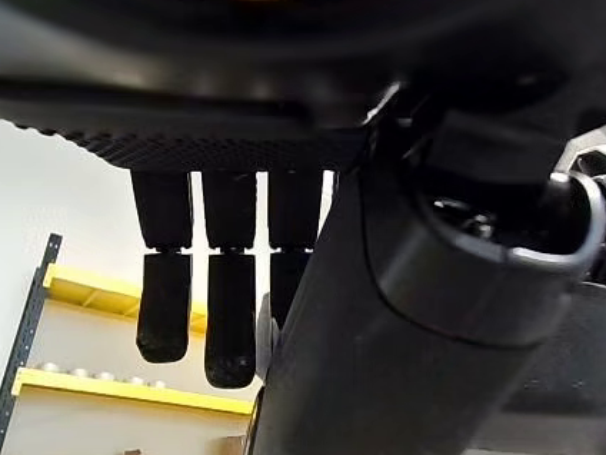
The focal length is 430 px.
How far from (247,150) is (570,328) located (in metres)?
0.132

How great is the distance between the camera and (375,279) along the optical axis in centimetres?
7.7

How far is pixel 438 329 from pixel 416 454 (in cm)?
3.7

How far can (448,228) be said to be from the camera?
0.230ft

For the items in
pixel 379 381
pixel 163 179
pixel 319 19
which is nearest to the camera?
pixel 319 19

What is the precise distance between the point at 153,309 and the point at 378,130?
0.116 metres

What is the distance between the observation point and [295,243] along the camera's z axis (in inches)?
5.77

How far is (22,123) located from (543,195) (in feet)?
0.291

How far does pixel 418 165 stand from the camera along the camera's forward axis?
0.072 m

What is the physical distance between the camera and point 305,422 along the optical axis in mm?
98

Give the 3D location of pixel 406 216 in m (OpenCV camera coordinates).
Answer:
(0.016, -0.001, 0.072)

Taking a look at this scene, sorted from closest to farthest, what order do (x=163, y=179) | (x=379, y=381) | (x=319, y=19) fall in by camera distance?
1. (x=319, y=19)
2. (x=379, y=381)
3. (x=163, y=179)

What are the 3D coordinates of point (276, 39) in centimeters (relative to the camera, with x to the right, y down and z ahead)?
(-0.4, -2.5, 6.1)

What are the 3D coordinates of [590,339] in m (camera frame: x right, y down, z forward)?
(0.098, 0.039, 0.157)

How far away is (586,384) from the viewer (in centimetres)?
15.3

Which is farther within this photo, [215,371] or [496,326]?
[215,371]

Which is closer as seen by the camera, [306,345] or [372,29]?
[372,29]

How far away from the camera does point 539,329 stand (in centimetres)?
7.5

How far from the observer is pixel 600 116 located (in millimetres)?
70

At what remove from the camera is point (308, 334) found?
9.2cm

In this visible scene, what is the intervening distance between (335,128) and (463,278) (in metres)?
0.032

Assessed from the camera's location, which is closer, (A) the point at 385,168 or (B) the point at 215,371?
(A) the point at 385,168
